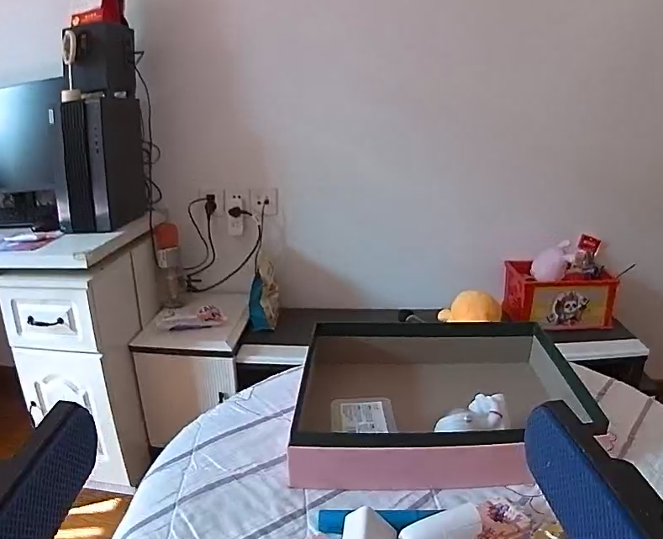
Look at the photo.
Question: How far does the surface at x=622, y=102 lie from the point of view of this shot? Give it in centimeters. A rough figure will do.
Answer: Approx. 149 centimeters

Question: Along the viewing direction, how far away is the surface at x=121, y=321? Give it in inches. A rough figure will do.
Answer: Approx. 51 inches

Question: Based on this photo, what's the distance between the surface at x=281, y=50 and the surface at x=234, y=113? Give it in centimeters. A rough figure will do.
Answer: Approx. 25 centimeters

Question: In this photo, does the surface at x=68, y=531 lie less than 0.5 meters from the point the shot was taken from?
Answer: No

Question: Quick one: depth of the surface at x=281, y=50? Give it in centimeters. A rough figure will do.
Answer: Approx. 149 centimeters

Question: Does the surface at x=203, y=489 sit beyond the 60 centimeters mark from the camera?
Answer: No

